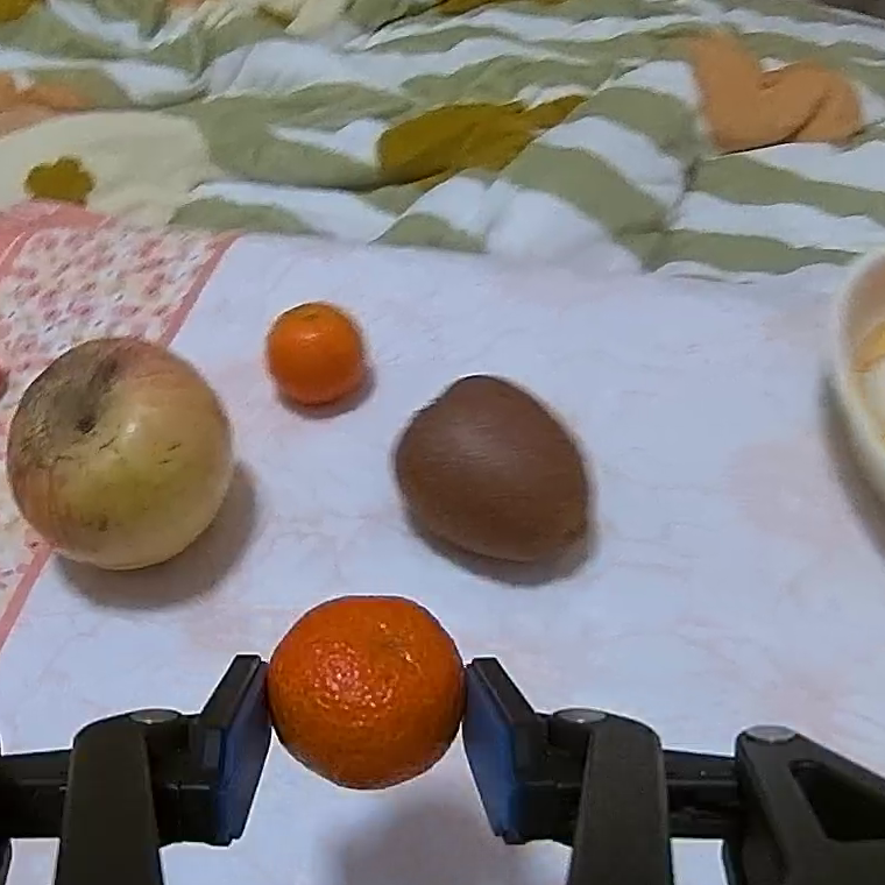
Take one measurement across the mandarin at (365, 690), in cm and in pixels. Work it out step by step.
Real size ≈ 3.1 cm
Endpoints: (365, 595), (365, 790)
Size in pixels = 790 − 595 = 195 px
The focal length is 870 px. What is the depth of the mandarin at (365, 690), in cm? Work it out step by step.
Depth = focal length × real size / size in pixels = 870 × 3.1 / 195 = 13.8 cm
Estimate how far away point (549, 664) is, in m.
0.246
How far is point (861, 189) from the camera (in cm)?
70.7
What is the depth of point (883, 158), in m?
0.725
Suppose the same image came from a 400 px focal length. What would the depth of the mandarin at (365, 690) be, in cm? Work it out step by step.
Depth = focal length × real size / size in pixels = 400 × 3.1 / 195 = 6.4 cm
